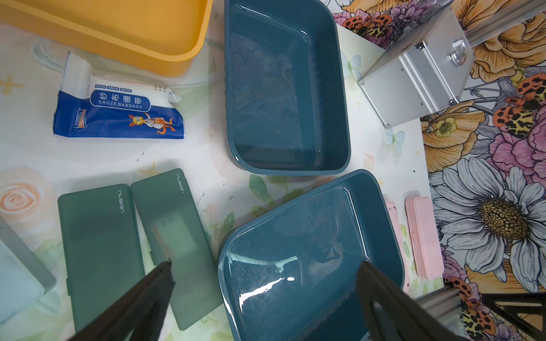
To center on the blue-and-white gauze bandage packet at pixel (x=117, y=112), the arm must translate left.
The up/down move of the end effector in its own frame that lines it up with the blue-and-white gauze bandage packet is 0.032 m up.
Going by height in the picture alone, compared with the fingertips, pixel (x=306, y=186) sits higher.
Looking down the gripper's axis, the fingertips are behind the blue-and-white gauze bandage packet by 0.193 m.
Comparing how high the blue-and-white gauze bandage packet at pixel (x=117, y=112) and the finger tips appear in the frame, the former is higher.
